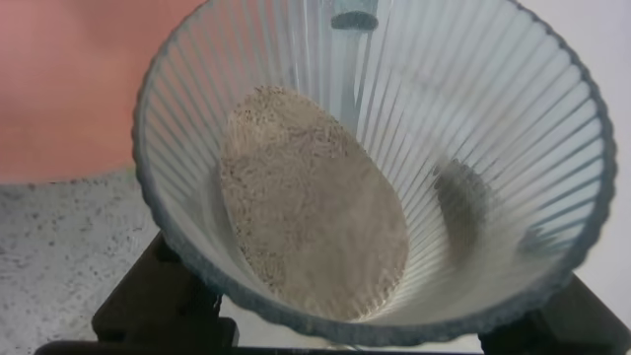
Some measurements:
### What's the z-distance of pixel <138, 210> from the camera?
around 8.5 inches

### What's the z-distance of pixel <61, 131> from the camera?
around 4.4 inches

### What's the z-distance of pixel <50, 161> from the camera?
around 3.9 inches

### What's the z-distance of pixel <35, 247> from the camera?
around 6.7 inches

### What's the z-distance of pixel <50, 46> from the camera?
around 4.8 inches

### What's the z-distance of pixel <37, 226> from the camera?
around 6.6 inches

